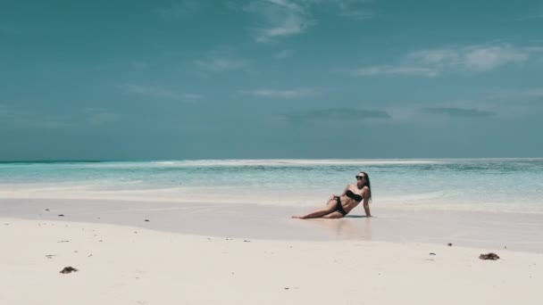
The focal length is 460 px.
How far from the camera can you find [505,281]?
5.45 metres

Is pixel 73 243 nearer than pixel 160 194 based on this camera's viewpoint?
Yes

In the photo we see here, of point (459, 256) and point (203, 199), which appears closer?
point (459, 256)

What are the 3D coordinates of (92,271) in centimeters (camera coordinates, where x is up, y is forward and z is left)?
(-149, 574, 223)

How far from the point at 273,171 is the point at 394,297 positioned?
39465mm

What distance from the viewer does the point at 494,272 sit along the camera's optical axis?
590 centimetres

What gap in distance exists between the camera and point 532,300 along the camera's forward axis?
4727 millimetres

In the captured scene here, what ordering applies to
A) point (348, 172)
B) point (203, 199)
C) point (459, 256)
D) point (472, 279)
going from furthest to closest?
point (348, 172) > point (203, 199) > point (459, 256) > point (472, 279)

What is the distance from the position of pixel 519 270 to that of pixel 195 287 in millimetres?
4177

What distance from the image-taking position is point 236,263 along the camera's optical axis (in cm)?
630

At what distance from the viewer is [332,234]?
9359 mm

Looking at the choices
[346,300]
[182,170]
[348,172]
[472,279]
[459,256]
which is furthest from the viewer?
[182,170]

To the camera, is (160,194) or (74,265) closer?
(74,265)

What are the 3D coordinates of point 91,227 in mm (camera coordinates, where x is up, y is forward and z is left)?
(-1637, 9992, 3903)

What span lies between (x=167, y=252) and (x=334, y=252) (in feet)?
8.40

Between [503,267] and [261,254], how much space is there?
3357mm

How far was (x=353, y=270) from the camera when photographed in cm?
588

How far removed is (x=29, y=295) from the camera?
472 centimetres

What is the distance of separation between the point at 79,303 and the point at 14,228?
20.1 feet

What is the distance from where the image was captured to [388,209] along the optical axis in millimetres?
14188

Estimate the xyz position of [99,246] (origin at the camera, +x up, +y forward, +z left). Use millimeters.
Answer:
(-1531, 7488, 2794)

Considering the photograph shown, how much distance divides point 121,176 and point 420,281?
36078mm

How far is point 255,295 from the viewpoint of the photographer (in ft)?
15.9
